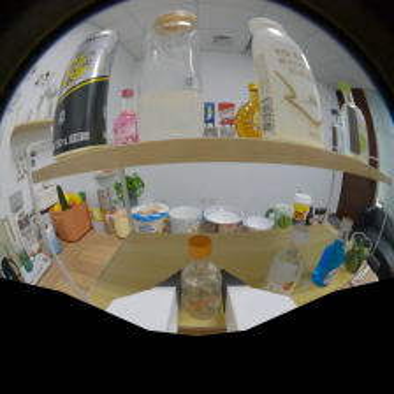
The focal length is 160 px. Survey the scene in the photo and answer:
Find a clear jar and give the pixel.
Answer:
(171, 83)

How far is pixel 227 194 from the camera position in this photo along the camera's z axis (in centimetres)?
197.0

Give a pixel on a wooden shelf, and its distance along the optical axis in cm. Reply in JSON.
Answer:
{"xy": [221, 151], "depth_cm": 6.4}

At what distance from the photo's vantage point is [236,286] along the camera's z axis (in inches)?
3.73

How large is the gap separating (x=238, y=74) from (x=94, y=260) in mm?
2304

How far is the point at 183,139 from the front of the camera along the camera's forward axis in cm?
6.2

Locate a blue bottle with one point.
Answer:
(330, 260)

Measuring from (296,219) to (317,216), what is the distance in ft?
0.44

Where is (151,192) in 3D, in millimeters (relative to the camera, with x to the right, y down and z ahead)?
(-598, -73, 1986)

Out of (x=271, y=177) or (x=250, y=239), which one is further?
(x=271, y=177)

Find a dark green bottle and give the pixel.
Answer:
[356, 256]

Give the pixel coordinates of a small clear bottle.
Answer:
[201, 298]

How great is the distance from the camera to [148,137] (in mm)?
84

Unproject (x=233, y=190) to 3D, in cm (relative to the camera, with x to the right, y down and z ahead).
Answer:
(46.5, -9.4, 195.2)

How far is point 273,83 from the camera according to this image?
0.07m

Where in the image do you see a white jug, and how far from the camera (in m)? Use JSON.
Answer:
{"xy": [283, 83], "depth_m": 0.065}

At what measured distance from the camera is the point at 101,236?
549mm

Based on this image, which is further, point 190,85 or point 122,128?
point 122,128

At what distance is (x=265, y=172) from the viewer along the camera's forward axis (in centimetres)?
186.3

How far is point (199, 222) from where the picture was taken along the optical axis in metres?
0.53

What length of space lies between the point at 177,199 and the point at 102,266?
163.6cm

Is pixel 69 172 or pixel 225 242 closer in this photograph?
pixel 69 172

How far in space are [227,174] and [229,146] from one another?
74.16 inches
